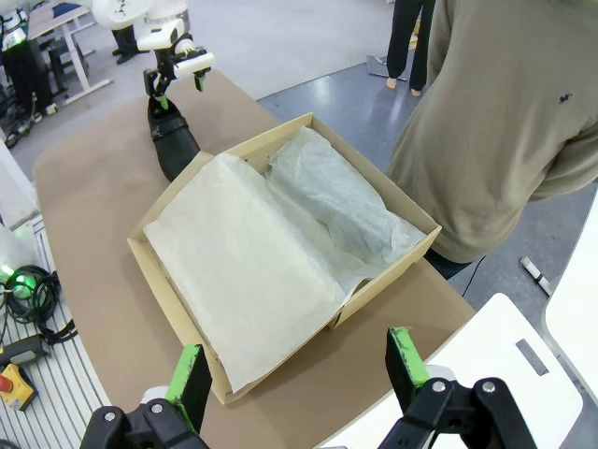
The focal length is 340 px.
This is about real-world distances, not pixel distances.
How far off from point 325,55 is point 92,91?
2.06 metres

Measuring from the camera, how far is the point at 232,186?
0.52 meters

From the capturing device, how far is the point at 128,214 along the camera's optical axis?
62.5 centimetres

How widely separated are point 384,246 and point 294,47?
2804 millimetres

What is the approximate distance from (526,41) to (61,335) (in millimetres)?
1000

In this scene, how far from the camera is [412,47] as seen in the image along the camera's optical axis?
282.2 centimetres

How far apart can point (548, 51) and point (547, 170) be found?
0.662 ft

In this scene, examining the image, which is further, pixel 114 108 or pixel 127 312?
pixel 114 108

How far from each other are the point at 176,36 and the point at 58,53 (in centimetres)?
269.1

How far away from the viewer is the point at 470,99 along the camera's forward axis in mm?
443

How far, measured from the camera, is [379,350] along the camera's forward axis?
50.9 centimetres

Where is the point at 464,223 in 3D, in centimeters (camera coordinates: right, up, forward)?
(31.5, 1.7, 59.2)

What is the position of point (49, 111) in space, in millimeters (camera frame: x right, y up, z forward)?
(-2082, 999, 2129)

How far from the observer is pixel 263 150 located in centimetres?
61.0

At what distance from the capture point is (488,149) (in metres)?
0.46

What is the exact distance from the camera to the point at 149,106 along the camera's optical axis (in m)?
0.67

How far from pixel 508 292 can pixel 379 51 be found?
8.070ft

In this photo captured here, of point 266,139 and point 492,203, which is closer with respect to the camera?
point 492,203

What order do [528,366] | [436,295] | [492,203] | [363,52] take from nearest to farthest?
1. [528,366]
2. [492,203]
3. [436,295]
4. [363,52]

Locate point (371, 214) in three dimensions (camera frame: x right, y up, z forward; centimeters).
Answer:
(11.5, 2.8, 53.1)

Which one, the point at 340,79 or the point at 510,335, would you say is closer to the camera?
the point at 510,335

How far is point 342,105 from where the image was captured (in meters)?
2.34

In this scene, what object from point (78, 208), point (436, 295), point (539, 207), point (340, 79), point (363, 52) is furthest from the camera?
point (363, 52)
